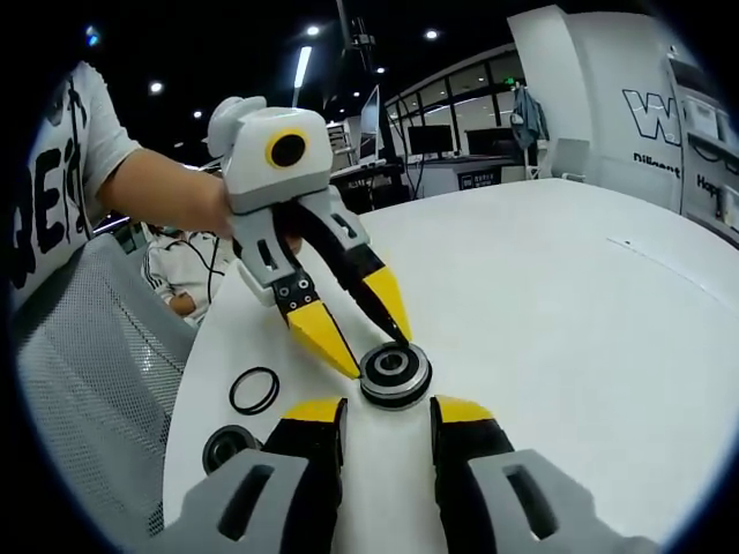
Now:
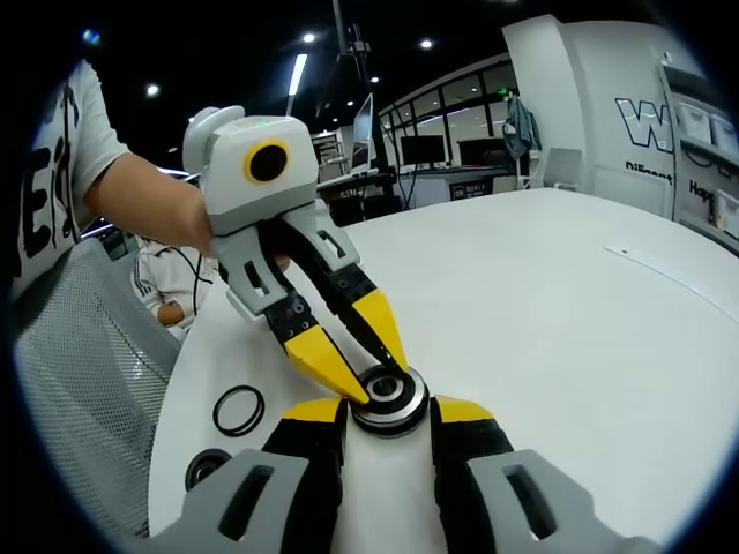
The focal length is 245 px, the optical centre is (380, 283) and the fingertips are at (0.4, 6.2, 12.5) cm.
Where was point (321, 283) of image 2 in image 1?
[333, 260]
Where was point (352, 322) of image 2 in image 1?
[361, 296]
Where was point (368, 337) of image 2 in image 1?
[376, 309]
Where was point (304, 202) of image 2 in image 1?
[319, 188]
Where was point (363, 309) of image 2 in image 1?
[372, 284]
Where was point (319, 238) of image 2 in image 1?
[333, 220]
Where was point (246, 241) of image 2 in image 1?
[261, 221]
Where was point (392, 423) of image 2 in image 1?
[396, 394]
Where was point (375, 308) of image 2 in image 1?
[383, 283]
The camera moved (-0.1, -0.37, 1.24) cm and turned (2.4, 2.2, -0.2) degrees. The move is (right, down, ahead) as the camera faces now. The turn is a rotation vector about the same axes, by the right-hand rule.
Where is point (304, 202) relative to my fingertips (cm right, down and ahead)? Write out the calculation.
Same point in image 1: (319, 188)
Lens distortion: small
With the camera's turn undone = (319, 188) rotated by (-2.4, -2.2, 0.2) degrees = (310, 198)
Disparity in x = 310 - 304 = 6 px, too small to triangulate
Estimated depth ≈ 15.6 cm
Right of the camera ≈ -5.2 cm
Down from the camera ≈ -5.6 cm
From the fingertips = (right, down, depth) - fingertips = (-5.2, -5.6, 15.6) - (0.4, 6.2, 12.5) = (-5.6, -11.8, 3.1) cm
Between the fingers? no
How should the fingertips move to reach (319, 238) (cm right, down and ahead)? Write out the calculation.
Same point in image 1: (333, 220)
Lens distortion: small
With the camera's turn undone = (333, 220) rotated by (-2.4, -2.2, 0.2) degrees = (324, 230)
Disparity in y = 230 - 238 = -8 px, too small to triangulate
Estimated depth ≈ 15.0 cm
Right of the camera ≈ -3.9 cm
Down from the camera ≈ -2.9 cm
From the fingertips = (right, down, depth) - fingertips = (-3.9, -2.9, 15.0) - (0.4, 6.2, 12.5) = (-4.3, -9.1, 2.5) cm
Between the fingers? no
